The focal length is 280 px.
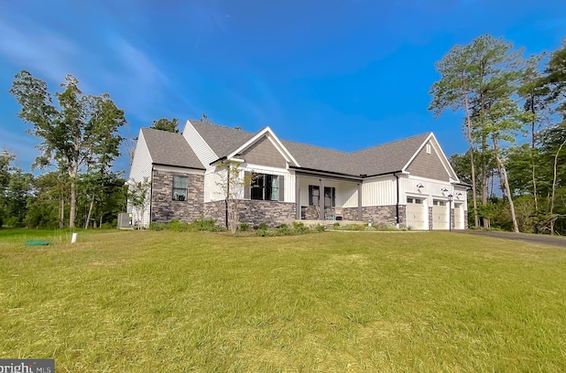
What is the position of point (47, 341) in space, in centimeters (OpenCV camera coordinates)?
(-261, 172, 314)

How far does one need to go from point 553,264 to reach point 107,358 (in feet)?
33.8

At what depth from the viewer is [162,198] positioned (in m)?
16.7

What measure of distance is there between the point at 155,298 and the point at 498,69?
109 ft

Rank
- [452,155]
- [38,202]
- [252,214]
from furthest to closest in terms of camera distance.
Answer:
[452,155], [38,202], [252,214]

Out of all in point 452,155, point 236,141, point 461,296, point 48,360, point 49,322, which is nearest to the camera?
point 48,360

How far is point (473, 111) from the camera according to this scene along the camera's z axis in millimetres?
28783

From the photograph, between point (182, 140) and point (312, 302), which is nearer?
point (312, 302)

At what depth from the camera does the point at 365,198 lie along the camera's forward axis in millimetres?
21958

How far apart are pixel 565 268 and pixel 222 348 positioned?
893cm

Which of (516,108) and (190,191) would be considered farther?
(516,108)

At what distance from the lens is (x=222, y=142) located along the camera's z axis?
19.1m

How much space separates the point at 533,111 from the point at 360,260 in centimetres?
3231

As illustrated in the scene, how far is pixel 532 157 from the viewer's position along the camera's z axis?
79.8 feet

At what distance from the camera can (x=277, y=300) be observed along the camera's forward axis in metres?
4.47

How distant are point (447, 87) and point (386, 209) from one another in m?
16.2

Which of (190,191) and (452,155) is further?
(452,155)

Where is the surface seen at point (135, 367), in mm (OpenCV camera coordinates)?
(-1448, 1772, 2772)

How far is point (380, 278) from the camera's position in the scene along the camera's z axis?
5.65 m

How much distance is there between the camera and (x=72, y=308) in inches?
155

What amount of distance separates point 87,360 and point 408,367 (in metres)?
3.23

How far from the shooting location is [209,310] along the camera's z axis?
404cm

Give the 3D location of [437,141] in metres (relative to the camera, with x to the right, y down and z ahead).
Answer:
(12.63, -3.70, 22.97)
